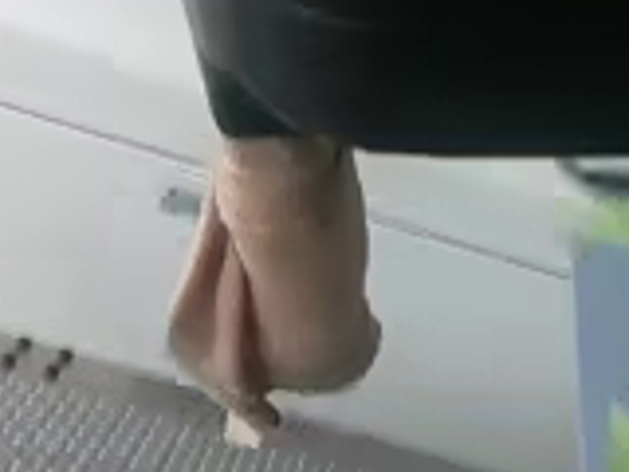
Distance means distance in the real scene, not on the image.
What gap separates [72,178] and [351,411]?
0.39 meters

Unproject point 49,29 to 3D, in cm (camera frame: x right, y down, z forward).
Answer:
(-30.3, -23.8, 143.7)

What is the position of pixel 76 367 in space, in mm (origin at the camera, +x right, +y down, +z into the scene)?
(-165, 93, 863)

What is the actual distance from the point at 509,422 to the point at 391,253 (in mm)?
234

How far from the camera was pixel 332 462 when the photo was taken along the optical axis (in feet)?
2.73

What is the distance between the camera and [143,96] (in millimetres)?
1387

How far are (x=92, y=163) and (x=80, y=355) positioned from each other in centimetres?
45.1

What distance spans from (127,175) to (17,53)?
240 mm

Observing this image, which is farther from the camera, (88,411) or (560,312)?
(560,312)

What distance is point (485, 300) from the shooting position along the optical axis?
127.3 cm

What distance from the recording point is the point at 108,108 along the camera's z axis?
1.33 m

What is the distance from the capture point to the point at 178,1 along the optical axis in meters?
1.41

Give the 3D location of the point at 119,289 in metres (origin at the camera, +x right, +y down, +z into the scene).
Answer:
(-0.208, 0.058, 1.326)

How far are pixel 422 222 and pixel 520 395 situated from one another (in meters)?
0.22

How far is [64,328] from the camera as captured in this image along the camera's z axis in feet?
4.40

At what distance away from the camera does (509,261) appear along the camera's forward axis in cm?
125.4

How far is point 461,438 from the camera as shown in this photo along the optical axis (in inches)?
51.92

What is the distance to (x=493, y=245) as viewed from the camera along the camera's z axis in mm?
1257

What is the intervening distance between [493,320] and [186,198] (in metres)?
0.35
